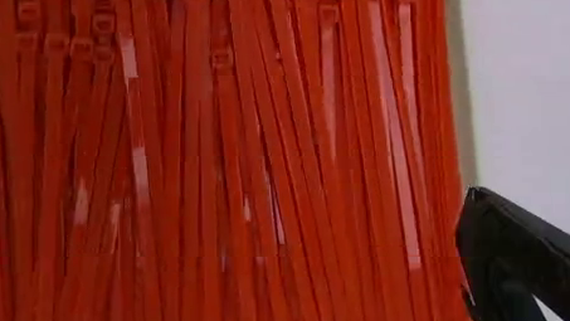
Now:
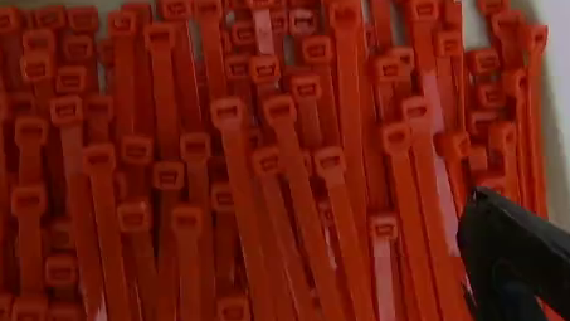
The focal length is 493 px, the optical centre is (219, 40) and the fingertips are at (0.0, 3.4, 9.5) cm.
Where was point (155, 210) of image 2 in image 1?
out of view
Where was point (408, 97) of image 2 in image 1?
out of view
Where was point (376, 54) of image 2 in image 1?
out of view
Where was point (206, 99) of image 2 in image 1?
out of view
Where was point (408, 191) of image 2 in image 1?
out of view
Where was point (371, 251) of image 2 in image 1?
[320, 30]
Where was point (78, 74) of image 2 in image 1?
out of view
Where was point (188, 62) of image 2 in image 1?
out of view
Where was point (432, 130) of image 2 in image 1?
out of view
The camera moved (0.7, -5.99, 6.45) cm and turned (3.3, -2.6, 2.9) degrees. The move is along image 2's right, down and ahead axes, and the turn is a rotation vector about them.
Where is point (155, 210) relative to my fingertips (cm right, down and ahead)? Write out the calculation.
Same point in image 1: out of view, so can't triangulate
Estimated depth ≈ 14.8 cm
Right of the camera = (x - centre x) · depth / focal length = (155 - 219) · 14.8 / 493 = -1.9 cm
Down from the camera = (y - centre y) · depth / focal length = (210 - 40) · 14.8 / 493 = 5.1 cm
From the fingertips = (right, down, depth) - fingertips = (-1.9, 5.1, 14.8) - (0.0, 3.4, 9.5) = (-1.9, 1.7, 5.3) cm
Is that point where the fingertips would close? no
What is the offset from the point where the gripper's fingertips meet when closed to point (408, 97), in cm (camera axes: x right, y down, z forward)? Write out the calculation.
Same point in image 1: out of view, so can't triangulate
Estimated depth ≈ 15.4 cm
Right of the camera = (x - centre x) · depth / focal length = (408 - 219) · 15.4 / 493 = 5.9 cm
Down from the camera = (y - centre y) · depth / focal length = (97 - 40) · 15.4 / 493 = 1.8 cm
From the fingertips = (right, down, depth) - fingertips = (5.9, 1.8, 15.4) - (0.0, 3.4, 9.5) = (5.9, -1.6, 5.9) cm
Is that point where the fingertips would close? no
